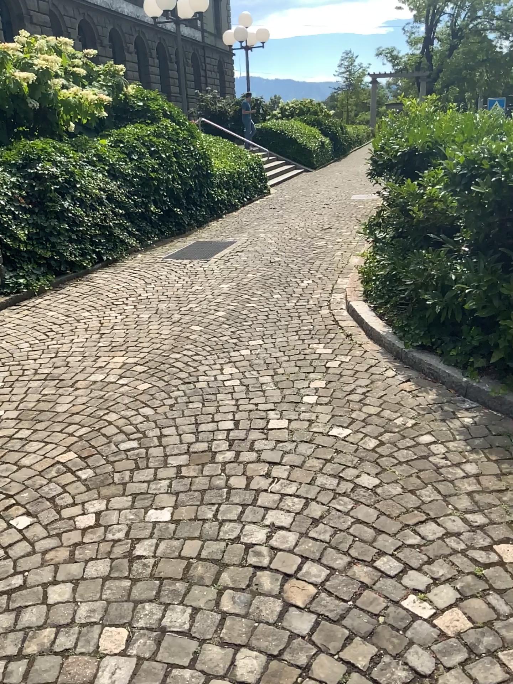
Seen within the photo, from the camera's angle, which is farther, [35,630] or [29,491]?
[29,491]

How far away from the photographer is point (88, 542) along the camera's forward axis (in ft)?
7.04

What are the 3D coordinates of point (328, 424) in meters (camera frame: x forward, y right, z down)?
(2.92, 0.38, 0.46)

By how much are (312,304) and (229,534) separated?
3015 mm

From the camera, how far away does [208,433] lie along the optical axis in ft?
9.52

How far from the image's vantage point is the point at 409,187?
12.1ft

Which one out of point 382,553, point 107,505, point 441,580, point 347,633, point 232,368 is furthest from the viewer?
point 232,368

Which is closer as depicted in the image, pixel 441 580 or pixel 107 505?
pixel 441 580

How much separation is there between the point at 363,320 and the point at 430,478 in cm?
208

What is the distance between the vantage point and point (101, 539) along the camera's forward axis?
2.15m

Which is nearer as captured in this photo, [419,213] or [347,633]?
[347,633]

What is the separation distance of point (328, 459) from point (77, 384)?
69.2 inches

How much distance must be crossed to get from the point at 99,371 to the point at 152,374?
382 mm

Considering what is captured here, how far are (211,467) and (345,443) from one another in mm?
652

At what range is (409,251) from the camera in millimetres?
4016

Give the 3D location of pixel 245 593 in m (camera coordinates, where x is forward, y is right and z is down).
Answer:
(1.85, -0.03, 0.84)

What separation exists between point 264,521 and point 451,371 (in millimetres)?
1640

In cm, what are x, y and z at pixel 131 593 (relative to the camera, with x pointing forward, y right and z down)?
(188, -41, 86)

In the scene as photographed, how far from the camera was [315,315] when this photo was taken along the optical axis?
465 cm

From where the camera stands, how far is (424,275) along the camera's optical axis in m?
3.60

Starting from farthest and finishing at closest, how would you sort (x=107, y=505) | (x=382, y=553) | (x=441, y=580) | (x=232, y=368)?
(x=232, y=368) > (x=107, y=505) > (x=382, y=553) > (x=441, y=580)

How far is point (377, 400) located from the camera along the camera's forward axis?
3150 millimetres

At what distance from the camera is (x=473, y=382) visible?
3197 millimetres
